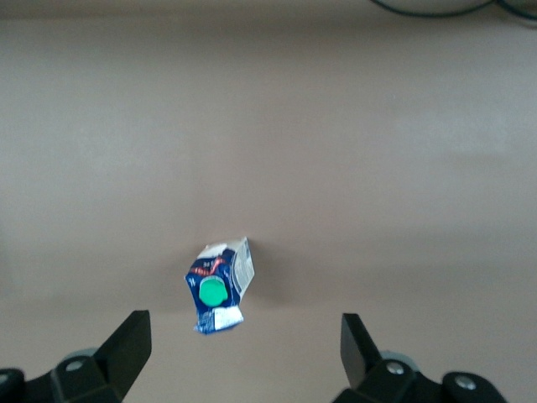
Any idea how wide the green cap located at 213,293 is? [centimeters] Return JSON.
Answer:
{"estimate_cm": 3.5}
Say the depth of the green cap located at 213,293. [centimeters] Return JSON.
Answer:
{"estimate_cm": 40.4}
